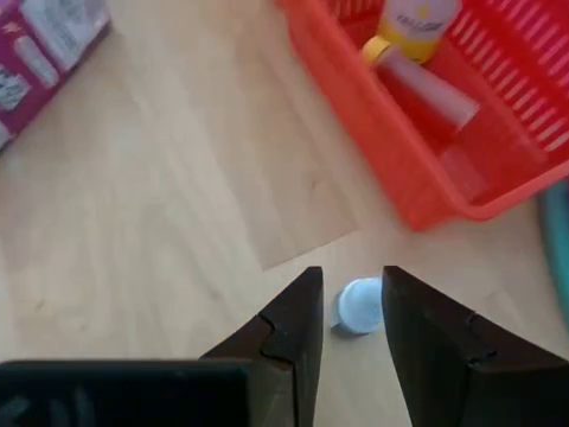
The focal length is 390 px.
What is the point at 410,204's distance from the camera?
0.506ft

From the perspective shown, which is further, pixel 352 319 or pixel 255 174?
pixel 255 174

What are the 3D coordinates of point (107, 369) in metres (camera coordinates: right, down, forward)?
(-0.016, 0.014, 0.036)

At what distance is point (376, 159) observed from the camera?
6.61 inches

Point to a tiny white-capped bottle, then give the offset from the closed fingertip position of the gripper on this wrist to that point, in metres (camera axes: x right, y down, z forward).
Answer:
(358,307), offset (0.008, 0.015, 0.028)

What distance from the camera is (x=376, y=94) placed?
5.08 inches

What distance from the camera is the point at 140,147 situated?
0.181 metres

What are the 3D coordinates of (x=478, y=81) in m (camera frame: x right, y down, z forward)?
(0.108, -0.074, 0.205)

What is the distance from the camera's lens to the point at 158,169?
0.177 metres

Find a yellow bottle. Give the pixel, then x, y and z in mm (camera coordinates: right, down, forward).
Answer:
[413, 25], at (62, -90, 179)

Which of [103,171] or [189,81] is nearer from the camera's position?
[103,171]

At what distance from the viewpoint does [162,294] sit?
0.508ft

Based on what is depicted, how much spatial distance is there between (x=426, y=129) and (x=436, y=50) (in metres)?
0.056

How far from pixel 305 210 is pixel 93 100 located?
0.115 metres

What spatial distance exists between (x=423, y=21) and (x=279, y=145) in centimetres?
8.9

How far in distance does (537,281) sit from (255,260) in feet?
0.419

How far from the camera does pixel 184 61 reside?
8.01 inches

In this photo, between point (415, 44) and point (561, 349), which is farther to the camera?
point (415, 44)

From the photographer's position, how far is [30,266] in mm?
157
